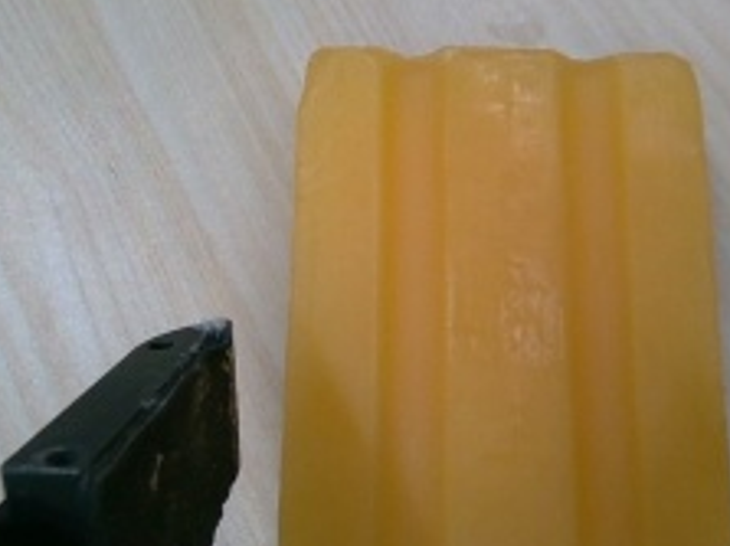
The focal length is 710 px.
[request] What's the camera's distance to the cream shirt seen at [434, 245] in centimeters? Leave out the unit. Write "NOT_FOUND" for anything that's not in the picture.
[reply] NOT_FOUND
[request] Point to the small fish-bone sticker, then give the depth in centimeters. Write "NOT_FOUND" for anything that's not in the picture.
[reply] NOT_FOUND
[request] When you look at this photo, can you tell me which of the two, the point at [725, 96] or the point at [656, 426], is positioned farther away from the camera that took it?
[reply] point at [725, 96]
[request] Depth estimate for the yellow block seen at [515, 390], please. [centimeters] Leave out the unit. Write "NOT_FOUND" for anything that's not in the picture.
[reply] 11.0
